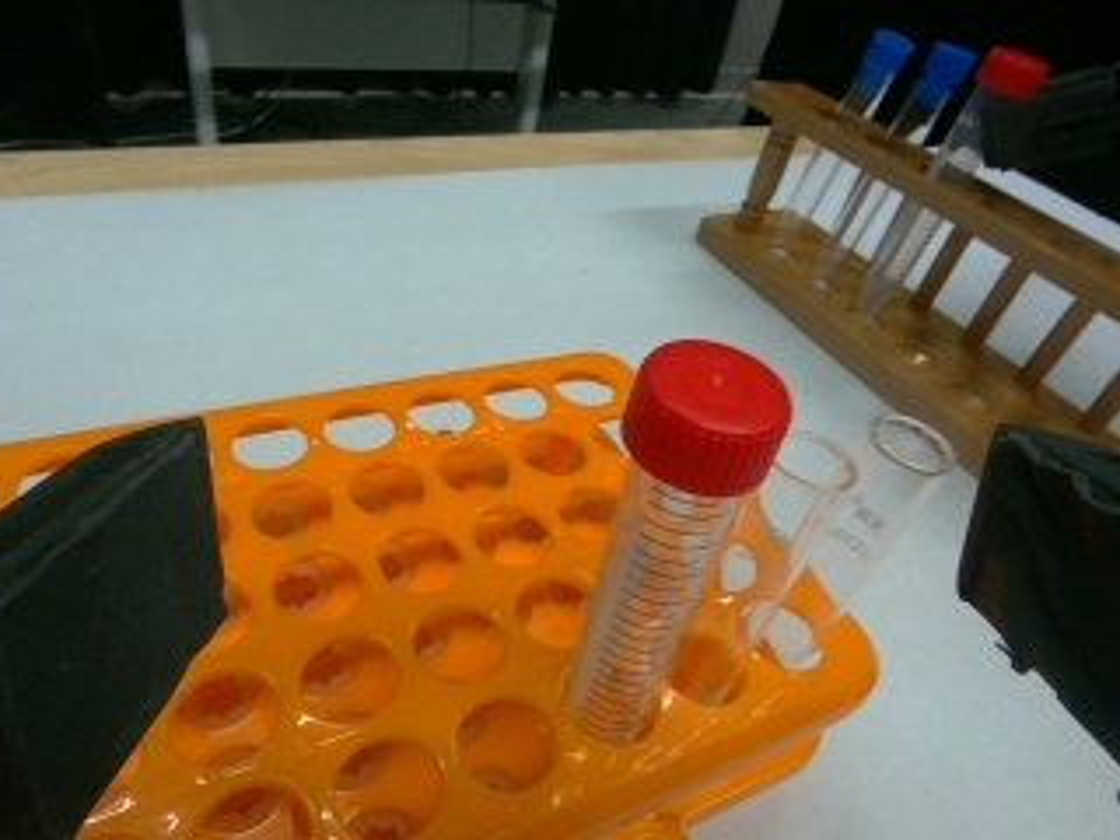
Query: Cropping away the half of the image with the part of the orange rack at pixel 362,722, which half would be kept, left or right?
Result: right
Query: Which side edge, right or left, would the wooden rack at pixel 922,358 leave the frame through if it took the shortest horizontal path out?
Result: right
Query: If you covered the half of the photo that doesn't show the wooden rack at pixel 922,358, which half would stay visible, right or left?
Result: right
